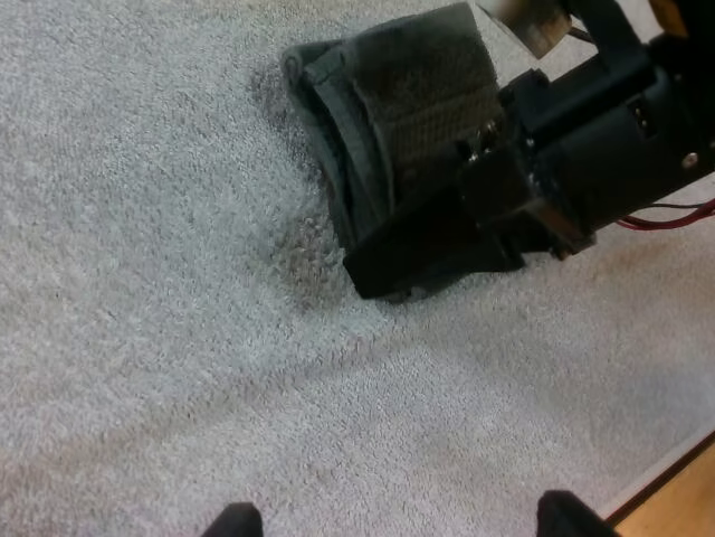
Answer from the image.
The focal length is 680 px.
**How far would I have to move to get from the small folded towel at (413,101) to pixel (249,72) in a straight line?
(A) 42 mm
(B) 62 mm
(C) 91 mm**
(C)

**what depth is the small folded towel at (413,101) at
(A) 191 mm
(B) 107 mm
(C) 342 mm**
(C)

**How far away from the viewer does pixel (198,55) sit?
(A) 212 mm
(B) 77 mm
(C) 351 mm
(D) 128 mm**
(C)

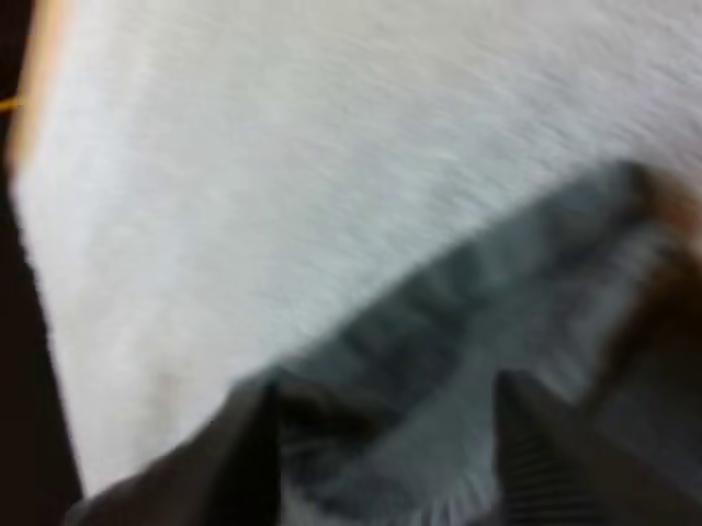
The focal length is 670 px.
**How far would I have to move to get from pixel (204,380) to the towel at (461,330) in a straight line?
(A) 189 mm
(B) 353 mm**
(A)

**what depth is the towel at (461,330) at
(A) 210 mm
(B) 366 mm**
(A)

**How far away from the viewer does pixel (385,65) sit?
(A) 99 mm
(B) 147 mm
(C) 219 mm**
(C)

